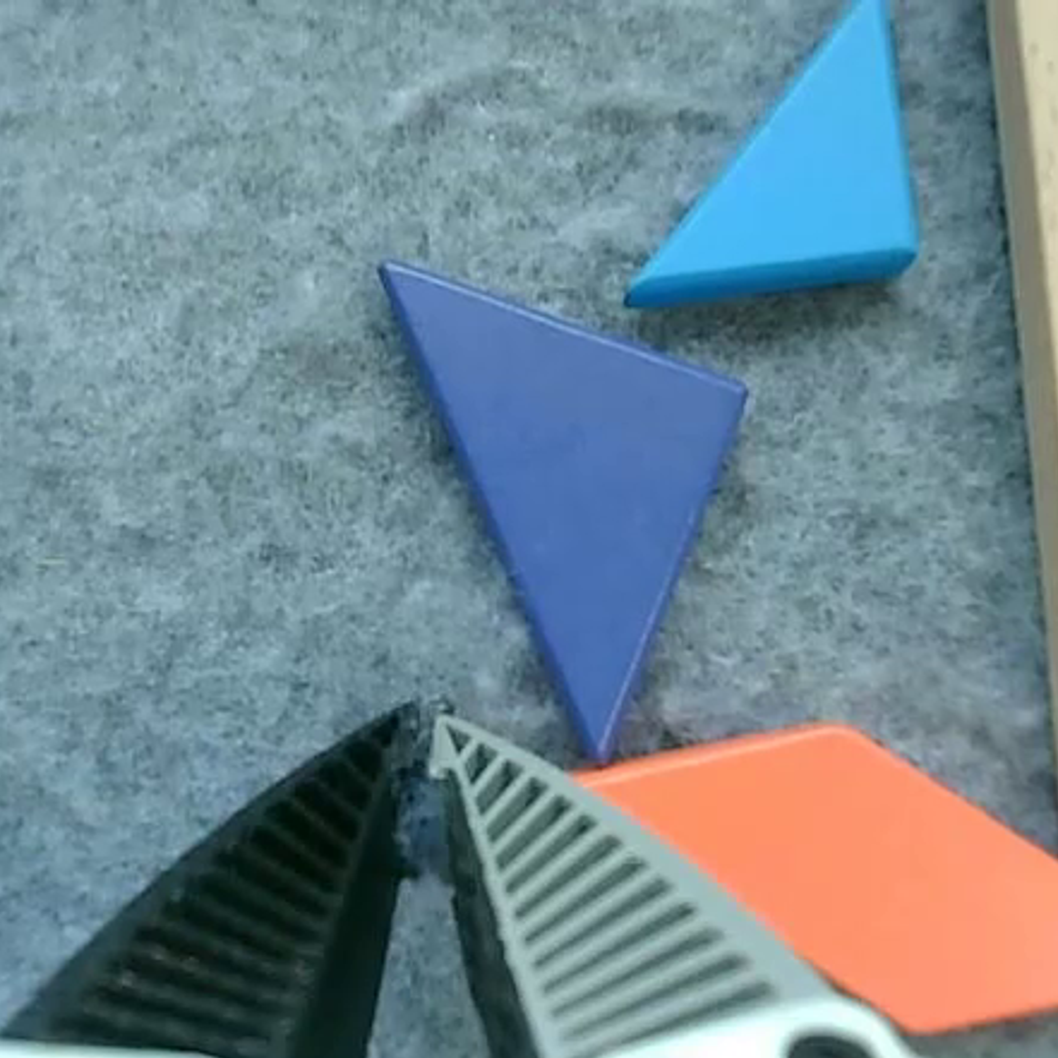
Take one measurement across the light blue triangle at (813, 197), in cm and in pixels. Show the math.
True span ≈ 2.3 cm
Edges: (747, 145), (903, 269)
Apparent span = sqrt((903 - 747)^2 + (269 - 145)^2) = 199 px
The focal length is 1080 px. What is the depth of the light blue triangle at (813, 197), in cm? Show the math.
Depth = focal length * true span / apparent span = 1080 * 2.3 / 199 = 12.5 cm
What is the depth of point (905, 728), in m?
0.13
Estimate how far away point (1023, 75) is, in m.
0.13
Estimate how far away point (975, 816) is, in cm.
11.9
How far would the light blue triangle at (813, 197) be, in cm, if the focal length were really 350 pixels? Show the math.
Depth = focal length * true span / apparent span = 350 * 2.3 / 199 = 4.0 cm
